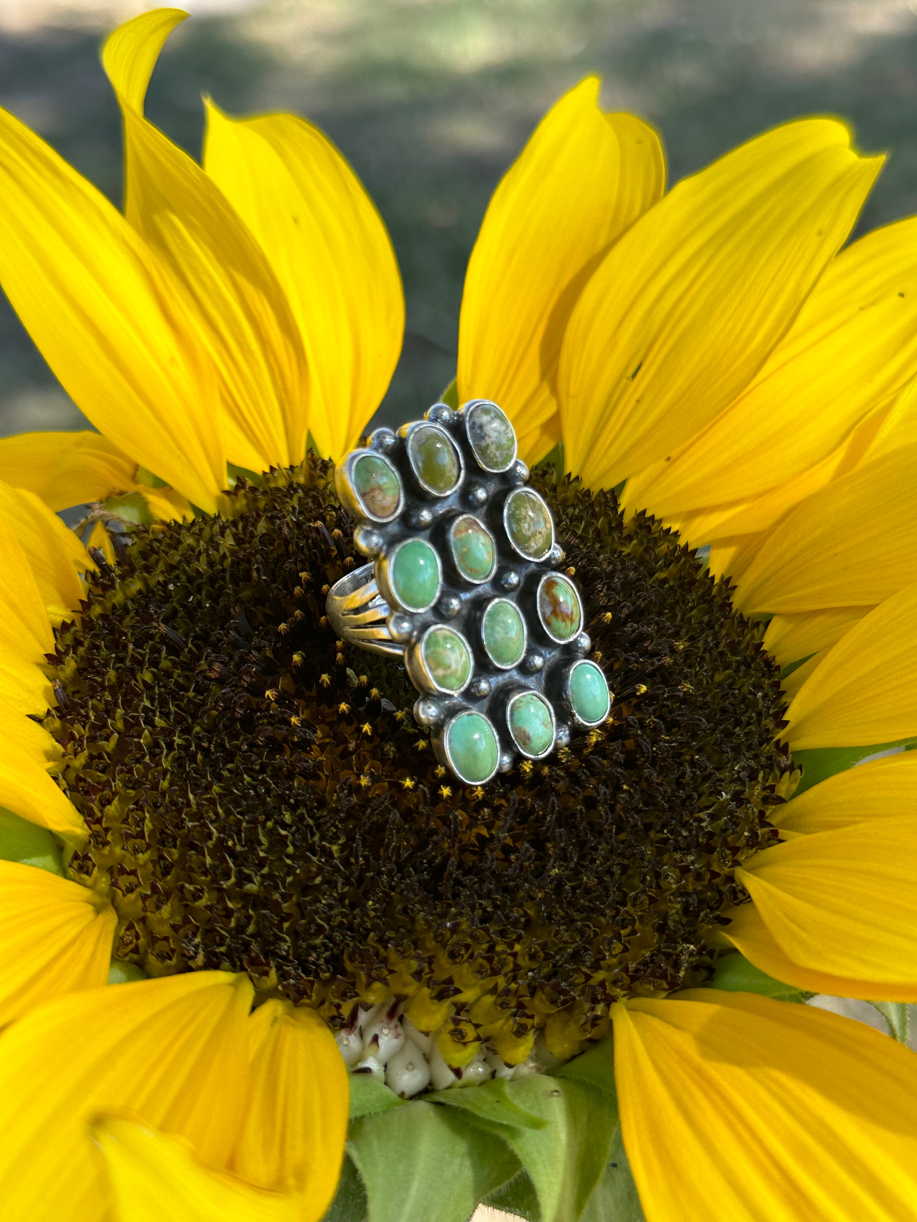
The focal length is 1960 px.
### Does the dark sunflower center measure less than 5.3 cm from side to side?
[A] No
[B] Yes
A

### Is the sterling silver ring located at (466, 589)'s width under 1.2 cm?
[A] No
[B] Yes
A

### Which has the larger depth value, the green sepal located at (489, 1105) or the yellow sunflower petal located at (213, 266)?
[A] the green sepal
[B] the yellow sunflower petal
B

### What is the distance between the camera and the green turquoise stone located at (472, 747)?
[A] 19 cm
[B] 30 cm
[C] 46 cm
A

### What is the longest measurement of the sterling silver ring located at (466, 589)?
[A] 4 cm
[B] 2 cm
A

